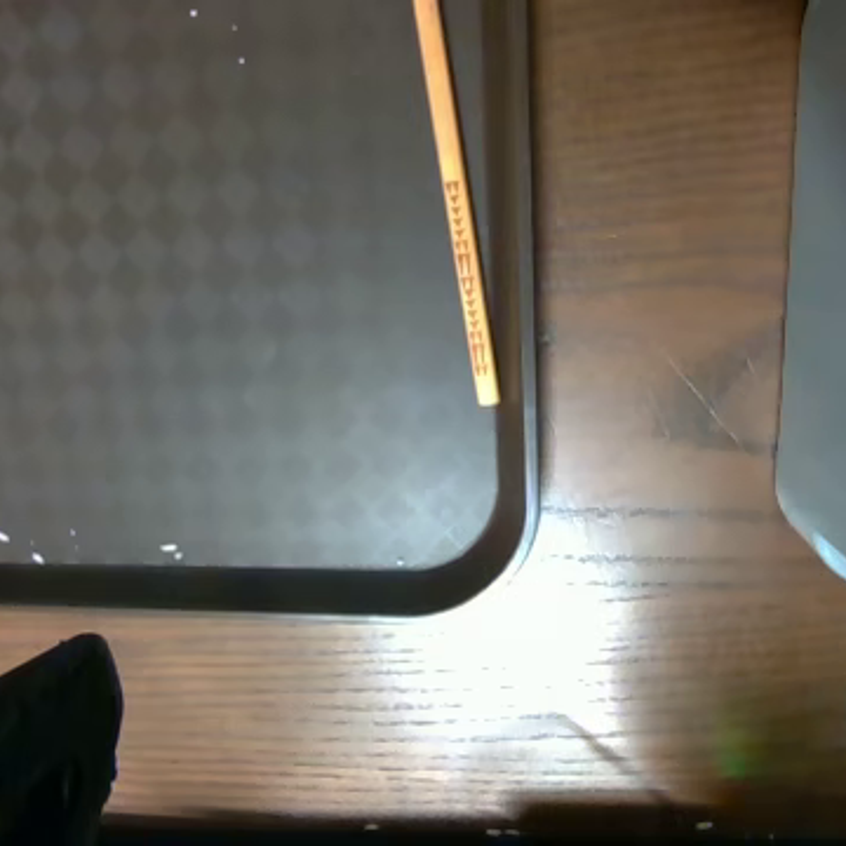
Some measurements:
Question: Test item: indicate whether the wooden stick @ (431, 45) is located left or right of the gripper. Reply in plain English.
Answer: Hmm, left.

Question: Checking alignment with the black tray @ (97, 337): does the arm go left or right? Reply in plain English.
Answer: Left, that's it.

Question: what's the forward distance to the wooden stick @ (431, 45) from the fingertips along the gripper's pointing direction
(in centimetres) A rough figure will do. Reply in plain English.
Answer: The wooden stick @ (431, 45) is 18 centimetres ahead.

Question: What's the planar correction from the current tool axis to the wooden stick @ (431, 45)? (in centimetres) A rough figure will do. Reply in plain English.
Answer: It's 1 centimetre left and 8 centimetres up.

